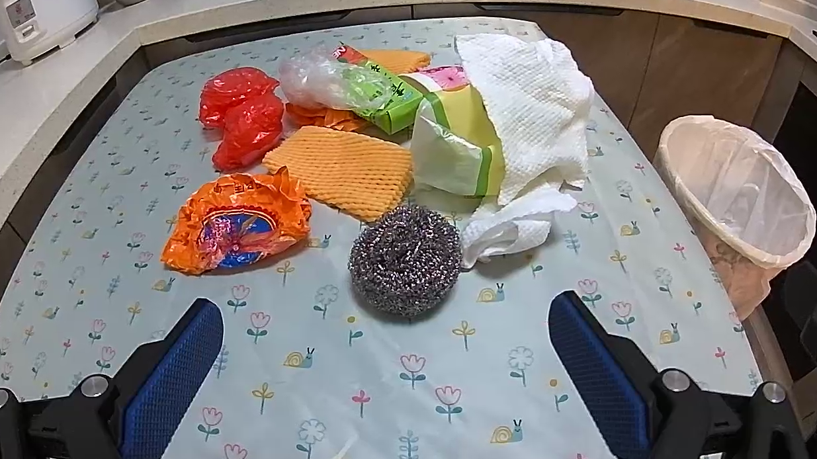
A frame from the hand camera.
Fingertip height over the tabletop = 13.0 centimeters
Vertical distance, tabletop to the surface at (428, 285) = 3.2 centimeters
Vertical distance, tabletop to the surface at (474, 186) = 3.1 centimeters
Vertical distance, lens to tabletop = 24.3 centimeters
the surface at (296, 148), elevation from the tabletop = 1.7 centimeters
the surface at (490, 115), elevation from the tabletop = 7.9 centimeters
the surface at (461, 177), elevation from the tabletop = 3.9 centimeters
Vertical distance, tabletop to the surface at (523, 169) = 5.1 centimeters
